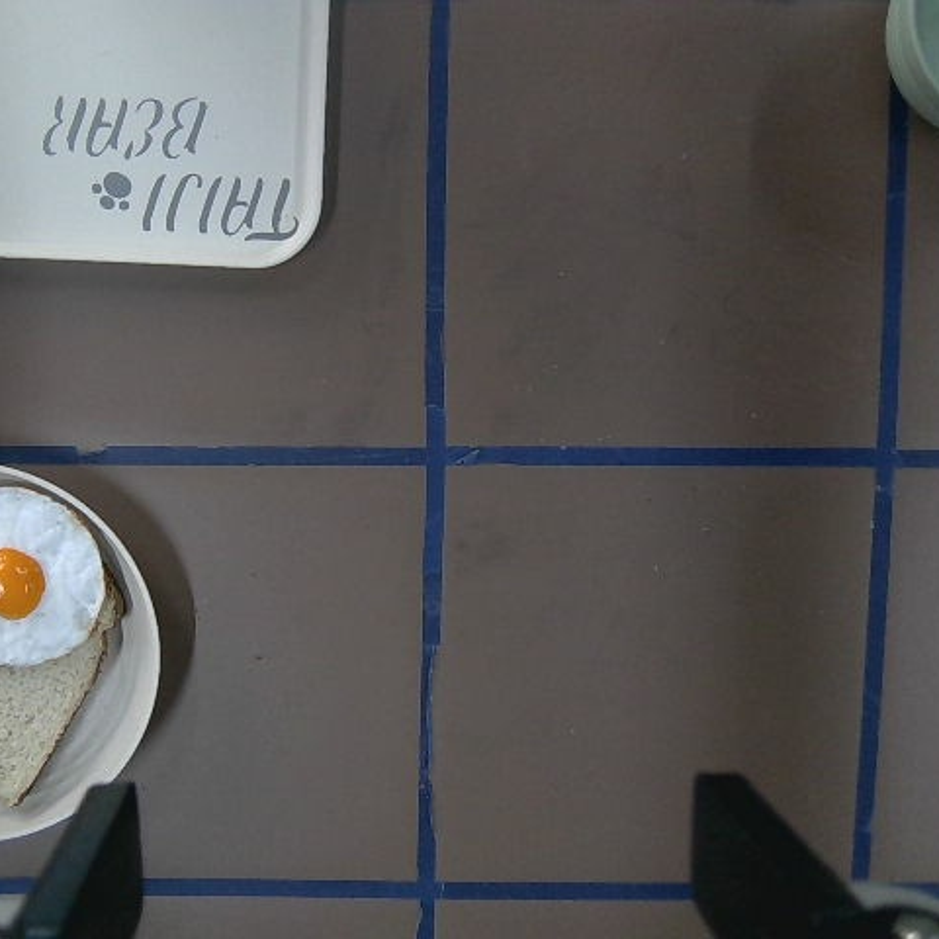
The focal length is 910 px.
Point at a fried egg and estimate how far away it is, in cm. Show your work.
Position in the image: (14, 568)
Opposite edges: (15, 488), (15, 664)
Apparent size = 664 − 488 = 176 px
Physical size ≈ 9.0 cm
Depth = focal length × physical size ÷ apparent size = 910 × 9.0 ÷ 176 = 46.5 cm
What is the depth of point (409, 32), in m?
0.462
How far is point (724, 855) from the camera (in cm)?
13.3
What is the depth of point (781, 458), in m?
0.477
